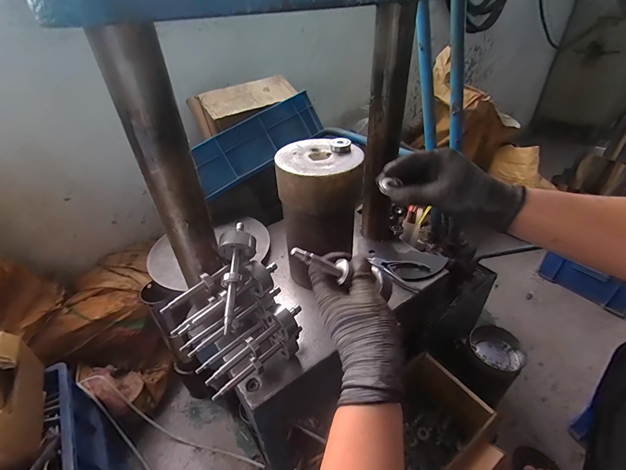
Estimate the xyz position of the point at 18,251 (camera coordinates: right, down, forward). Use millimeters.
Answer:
(-805, 45, 860)

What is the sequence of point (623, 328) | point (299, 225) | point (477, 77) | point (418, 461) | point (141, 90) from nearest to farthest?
point (141, 90) → point (299, 225) → point (418, 461) → point (623, 328) → point (477, 77)

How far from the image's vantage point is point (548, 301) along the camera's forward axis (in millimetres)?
1167

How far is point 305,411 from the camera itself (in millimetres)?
819

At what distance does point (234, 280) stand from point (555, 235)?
1.268 feet

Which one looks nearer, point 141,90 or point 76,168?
point 141,90

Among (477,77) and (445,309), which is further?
(477,77)

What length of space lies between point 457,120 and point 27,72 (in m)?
0.95

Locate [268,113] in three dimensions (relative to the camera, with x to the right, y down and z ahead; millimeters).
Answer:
(-113, -307, 799)

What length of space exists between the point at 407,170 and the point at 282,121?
496 mm

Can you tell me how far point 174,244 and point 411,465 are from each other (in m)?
0.72

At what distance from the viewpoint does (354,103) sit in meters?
1.16

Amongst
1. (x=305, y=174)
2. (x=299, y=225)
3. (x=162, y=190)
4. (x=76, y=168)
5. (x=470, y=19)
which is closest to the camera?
(x=162, y=190)

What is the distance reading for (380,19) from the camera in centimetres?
48.5

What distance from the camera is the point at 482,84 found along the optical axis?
2.19m

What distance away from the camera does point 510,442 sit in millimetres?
804

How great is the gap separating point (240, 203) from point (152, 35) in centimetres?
65.8

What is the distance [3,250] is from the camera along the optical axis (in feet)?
2.75

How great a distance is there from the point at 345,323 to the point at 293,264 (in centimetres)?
33.9

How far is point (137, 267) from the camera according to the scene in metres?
0.94

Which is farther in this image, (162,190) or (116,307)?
(116,307)

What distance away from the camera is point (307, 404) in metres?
0.83

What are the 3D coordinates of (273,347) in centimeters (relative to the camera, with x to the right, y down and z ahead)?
(-6.3, 17.7, 49.5)
